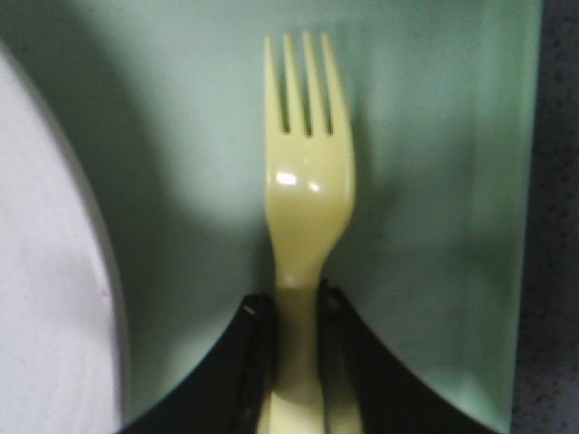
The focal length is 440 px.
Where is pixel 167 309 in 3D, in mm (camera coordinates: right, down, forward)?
(-35, 30, 131)

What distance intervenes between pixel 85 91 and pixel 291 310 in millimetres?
80

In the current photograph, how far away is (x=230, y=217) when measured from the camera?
0.407 ft

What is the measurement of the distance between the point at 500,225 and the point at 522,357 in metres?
0.041

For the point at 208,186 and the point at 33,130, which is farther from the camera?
the point at 208,186

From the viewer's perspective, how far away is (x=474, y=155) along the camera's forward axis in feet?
0.384

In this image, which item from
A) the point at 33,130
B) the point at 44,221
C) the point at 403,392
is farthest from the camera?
the point at 44,221

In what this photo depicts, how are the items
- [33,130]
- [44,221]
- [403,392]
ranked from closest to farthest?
[403,392]
[33,130]
[44,221]

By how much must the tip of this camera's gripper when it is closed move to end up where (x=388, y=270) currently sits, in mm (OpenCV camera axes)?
(25, -14, 8)

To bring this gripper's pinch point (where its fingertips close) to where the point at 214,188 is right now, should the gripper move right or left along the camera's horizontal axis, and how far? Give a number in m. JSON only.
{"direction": "left", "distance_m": 0.023}

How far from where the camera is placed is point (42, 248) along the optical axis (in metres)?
0.124

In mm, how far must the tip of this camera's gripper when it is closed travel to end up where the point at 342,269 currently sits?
21

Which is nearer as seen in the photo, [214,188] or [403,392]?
[403,392]

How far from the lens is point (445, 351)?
12.8 cm

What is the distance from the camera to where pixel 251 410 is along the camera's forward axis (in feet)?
0.247

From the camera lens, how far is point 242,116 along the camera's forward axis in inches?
4.66

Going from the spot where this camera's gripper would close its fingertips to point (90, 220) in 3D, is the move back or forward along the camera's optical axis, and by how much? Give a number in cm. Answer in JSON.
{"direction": "back", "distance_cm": 2.1}

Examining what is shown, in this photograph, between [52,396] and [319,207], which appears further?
[52,396]

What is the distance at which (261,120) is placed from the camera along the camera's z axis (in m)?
0.118

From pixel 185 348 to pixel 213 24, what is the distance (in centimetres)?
9.2

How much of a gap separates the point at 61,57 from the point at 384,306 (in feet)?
0.363

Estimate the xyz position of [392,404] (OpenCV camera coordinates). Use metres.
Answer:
(0.016, 0.030, 0.067)

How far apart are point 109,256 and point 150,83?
4.8 cm

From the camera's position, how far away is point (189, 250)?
4.99 inches

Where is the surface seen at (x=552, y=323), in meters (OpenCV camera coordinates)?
(0.074, 0.033, 0.126)

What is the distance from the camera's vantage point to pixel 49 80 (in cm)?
12.1

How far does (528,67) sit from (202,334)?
11.3cm
